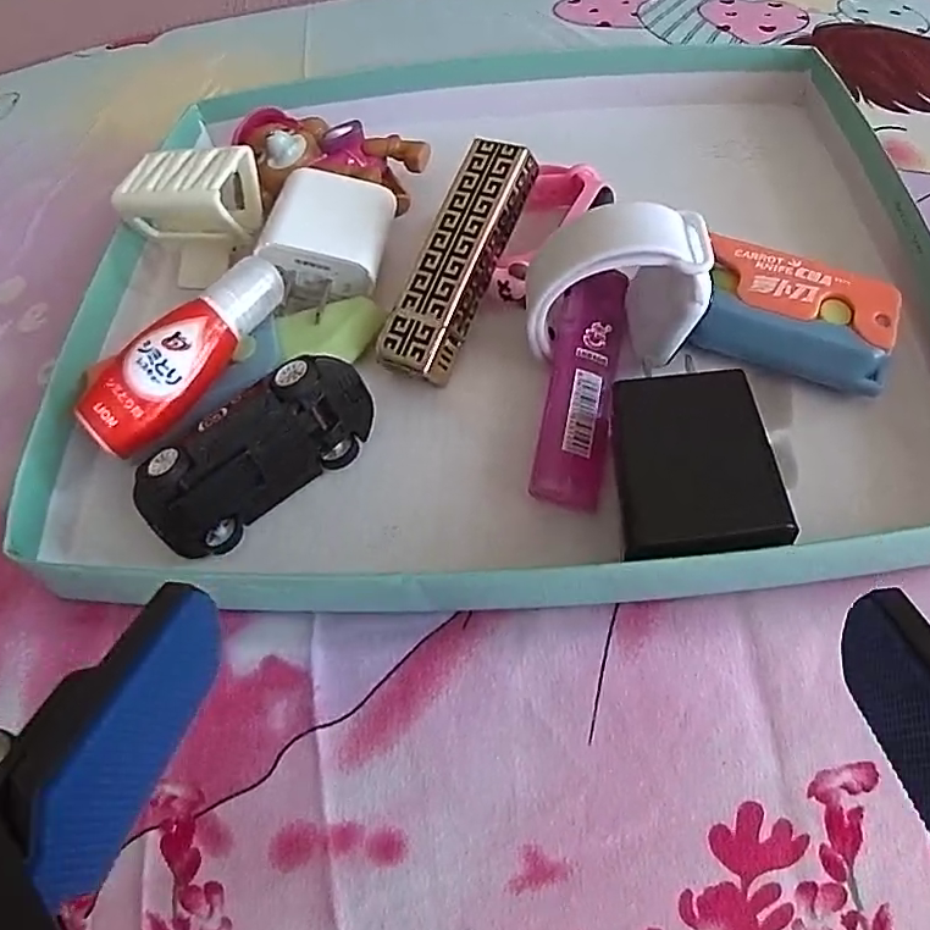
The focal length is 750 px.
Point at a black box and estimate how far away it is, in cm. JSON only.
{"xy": [697, 476], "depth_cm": 17.7}
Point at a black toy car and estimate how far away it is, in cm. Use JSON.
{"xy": [304, 421], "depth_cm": 20.8}
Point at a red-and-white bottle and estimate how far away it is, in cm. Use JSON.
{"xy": [134, 393], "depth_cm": 19.6}
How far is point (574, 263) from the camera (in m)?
0.196
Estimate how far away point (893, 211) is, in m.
0.246
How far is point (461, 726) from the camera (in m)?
0.168
